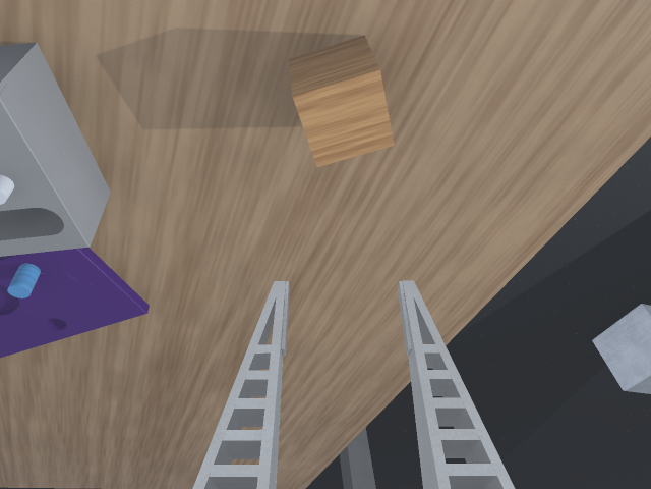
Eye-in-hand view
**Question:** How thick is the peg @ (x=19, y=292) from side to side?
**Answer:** 0.013m

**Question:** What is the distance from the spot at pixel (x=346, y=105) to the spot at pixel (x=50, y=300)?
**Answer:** 0.274m

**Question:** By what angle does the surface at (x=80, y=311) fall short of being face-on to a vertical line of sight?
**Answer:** 0°

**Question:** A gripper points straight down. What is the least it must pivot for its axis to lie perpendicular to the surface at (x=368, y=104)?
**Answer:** 0°

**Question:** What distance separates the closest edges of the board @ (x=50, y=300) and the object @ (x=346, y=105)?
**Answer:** 0.180m

